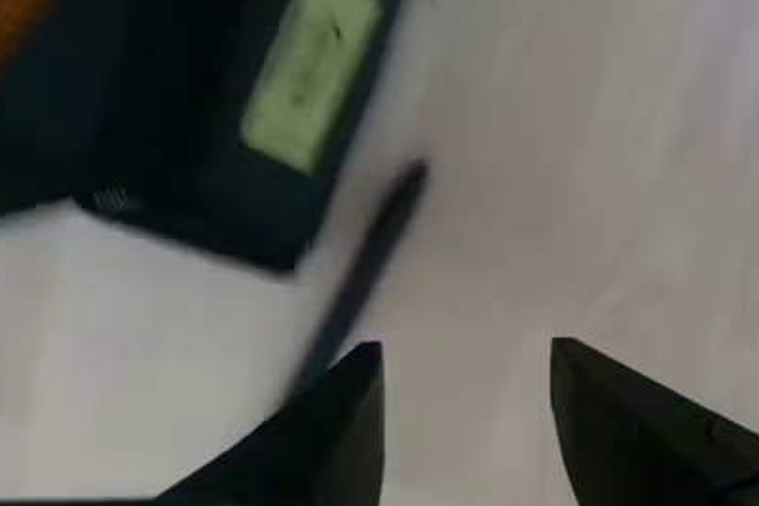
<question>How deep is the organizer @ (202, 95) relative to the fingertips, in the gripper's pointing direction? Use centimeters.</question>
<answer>Approximately 7.5 centimeters.</answer>
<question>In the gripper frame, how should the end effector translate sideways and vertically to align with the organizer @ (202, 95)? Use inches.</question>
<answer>Left 2.6 inches and up 1.5 inches.</answer>
